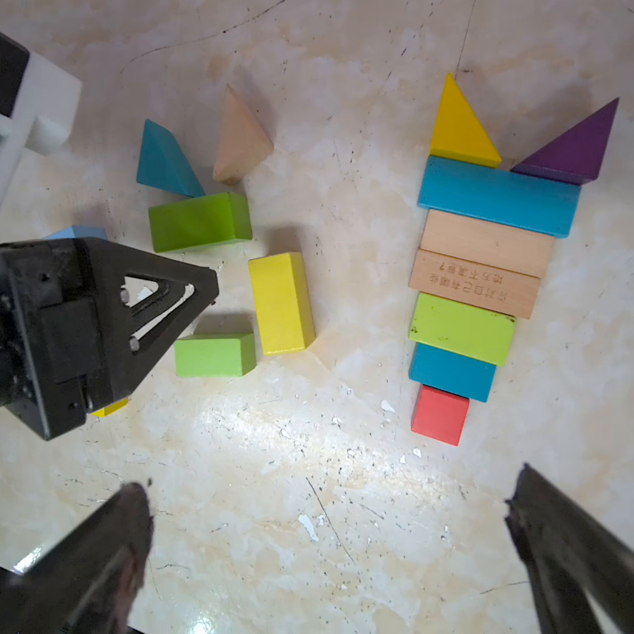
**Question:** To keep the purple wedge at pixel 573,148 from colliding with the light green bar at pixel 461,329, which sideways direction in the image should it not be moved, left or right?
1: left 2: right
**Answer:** 1

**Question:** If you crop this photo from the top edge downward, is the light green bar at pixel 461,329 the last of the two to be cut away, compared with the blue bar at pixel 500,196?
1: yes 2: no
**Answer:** 1

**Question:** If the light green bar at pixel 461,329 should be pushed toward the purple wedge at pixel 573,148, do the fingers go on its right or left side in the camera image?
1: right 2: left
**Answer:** 2

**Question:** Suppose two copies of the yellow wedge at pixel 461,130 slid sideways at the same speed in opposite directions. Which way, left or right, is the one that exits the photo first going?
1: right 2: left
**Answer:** 1

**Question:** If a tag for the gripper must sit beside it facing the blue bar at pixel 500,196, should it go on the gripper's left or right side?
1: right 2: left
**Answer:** 1

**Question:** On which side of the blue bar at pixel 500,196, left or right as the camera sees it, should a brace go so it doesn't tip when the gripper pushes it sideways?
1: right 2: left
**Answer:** 1

